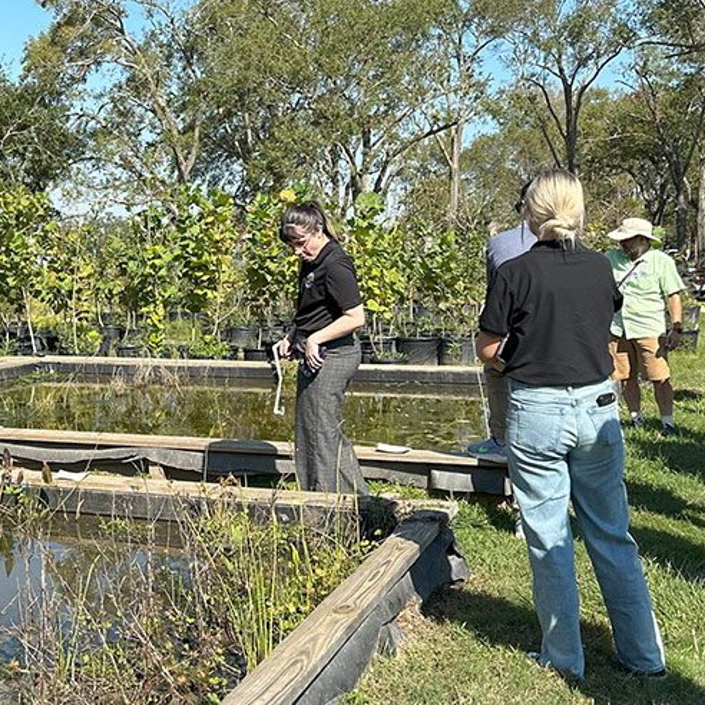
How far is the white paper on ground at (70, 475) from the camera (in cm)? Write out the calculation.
Edge pixels: (53, 474), (87, 476)
Physical span: about 19.1 cm
Apparent span = sqrt((87 - 53)^2 + (476 - 474)^2) = 34 px
Focal length: about 870 px
Depth = focal length * physical span / apparent span = 870 * 19.1 / 34 = 488.7 cm
